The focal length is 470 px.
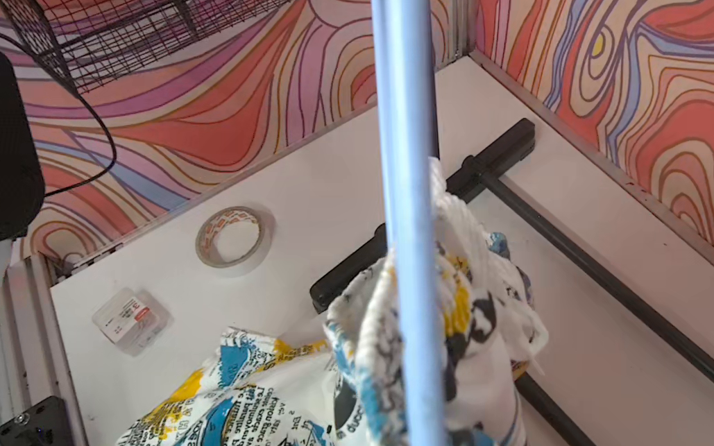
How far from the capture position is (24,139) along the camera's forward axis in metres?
0.367

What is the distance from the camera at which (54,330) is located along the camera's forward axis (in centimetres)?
66.0

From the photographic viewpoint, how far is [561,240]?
1.809ft

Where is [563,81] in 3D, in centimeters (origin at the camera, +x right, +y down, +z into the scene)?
(31.5, -20.2, 66.2)

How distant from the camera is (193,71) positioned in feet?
2.183

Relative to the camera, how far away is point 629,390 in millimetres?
465

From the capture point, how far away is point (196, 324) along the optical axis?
0.621 meters

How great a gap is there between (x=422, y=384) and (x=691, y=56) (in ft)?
1.900

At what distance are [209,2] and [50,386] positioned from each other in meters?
0.459

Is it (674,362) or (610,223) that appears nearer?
(674,362)

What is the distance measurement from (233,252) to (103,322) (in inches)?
6.28

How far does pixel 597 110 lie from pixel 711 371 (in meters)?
0.358

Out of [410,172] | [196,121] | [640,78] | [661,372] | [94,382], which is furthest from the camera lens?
[196,121]

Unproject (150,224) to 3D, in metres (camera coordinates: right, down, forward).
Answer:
(-0.304, 0.001, 0.785)

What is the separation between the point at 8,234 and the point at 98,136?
12.79 inches

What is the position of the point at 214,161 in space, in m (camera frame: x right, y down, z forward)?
(-0.210, -0.090, 0.771)

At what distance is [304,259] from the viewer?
2.099ft

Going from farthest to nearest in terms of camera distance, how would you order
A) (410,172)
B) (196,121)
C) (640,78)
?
(196,121) > (640,78) > (410,172)

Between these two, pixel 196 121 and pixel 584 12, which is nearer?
pixel 584 12

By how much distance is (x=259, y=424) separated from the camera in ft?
1.232

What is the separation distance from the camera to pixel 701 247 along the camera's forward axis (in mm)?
538

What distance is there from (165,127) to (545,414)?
597 millimetres

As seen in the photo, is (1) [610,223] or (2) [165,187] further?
(2) [165,187]
